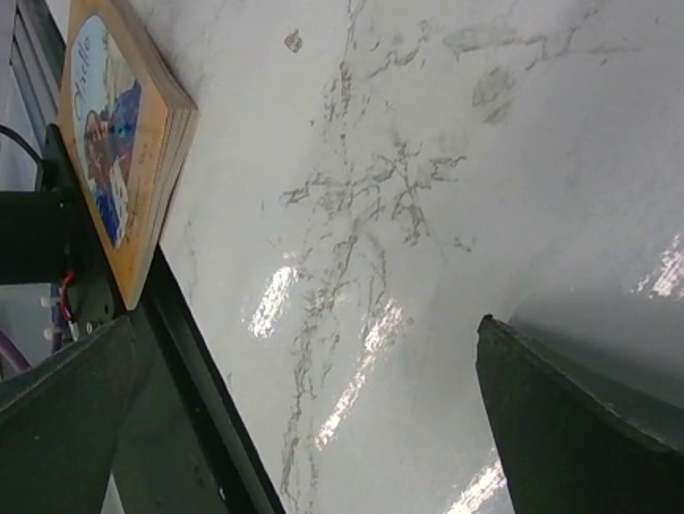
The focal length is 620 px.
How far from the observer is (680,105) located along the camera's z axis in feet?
0.389

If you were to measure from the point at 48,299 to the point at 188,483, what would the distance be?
245mm

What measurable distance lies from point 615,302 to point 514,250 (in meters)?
0.027

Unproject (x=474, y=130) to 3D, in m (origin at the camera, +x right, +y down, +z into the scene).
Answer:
(0.033, -0.032, 0.157)

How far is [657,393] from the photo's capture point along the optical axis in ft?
0.406

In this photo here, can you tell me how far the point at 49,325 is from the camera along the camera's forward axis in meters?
0.490

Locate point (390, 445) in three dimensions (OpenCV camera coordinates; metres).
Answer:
(0.014, 0.056, 0.185)

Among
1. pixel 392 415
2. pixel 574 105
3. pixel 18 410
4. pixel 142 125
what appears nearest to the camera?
pixel 18 410

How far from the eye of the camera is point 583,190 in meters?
0.135

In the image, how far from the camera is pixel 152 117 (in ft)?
0.961

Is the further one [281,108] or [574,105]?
[281,108]

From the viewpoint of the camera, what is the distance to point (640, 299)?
126mm

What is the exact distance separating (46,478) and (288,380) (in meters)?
0.132

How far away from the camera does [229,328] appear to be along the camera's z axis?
262mm

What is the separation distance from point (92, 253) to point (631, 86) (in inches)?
13.07

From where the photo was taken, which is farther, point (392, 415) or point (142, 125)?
point (142, 125)

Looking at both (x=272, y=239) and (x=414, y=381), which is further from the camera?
(x=272, y=239)

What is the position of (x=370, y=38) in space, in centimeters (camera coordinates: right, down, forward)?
(0.9, -6.6, 18.6)

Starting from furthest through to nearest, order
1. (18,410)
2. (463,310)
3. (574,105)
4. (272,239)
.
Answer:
(272,239) > (463,310) > (574,105) > (18,410)

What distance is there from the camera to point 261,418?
243mm

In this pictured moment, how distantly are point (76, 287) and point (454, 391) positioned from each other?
31.3 cm

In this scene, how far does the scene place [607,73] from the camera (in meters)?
0.129
